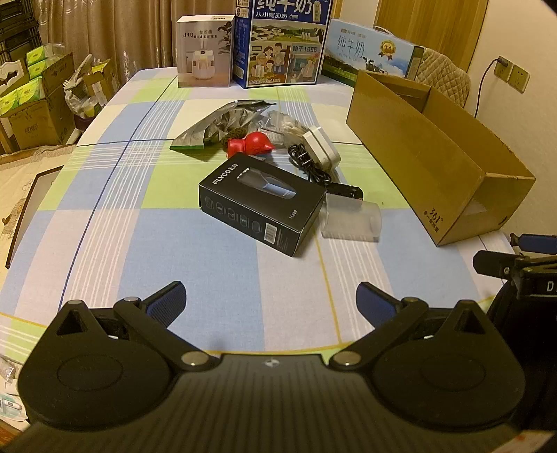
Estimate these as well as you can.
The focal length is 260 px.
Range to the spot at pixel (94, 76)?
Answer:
81.3 centimeters
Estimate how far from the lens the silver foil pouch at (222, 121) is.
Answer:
39.2 centimeters
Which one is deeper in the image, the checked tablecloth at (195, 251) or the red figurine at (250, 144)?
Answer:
the red figurine
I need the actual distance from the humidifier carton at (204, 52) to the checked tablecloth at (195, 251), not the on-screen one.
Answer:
50.0 centimeters
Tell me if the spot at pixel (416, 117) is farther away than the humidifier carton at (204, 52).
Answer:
nope
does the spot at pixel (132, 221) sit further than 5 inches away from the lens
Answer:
yep
